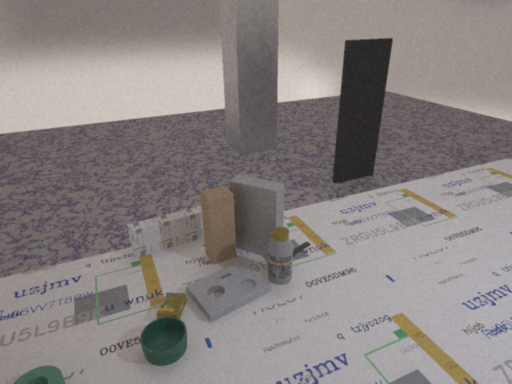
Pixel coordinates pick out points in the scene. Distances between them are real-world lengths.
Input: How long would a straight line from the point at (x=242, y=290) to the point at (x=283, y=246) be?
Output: 109 mm
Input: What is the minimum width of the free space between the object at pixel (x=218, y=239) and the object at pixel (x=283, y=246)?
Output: 85 mm
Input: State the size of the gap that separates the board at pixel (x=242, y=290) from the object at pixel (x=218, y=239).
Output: 36 mm
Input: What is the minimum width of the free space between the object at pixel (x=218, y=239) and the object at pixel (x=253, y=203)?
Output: 9 mm
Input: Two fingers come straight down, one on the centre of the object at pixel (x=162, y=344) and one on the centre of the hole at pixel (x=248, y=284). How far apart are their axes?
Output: 176 mm
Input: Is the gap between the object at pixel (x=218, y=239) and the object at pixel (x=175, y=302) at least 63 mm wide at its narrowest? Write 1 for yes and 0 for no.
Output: 1
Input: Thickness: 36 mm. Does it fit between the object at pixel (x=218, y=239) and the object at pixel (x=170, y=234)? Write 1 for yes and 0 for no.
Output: 1
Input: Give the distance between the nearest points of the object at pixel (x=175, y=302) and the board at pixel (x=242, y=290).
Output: 10 mm
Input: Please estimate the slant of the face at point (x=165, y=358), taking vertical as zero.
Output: 3 deg
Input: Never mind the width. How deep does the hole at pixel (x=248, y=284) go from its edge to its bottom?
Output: 6 mm
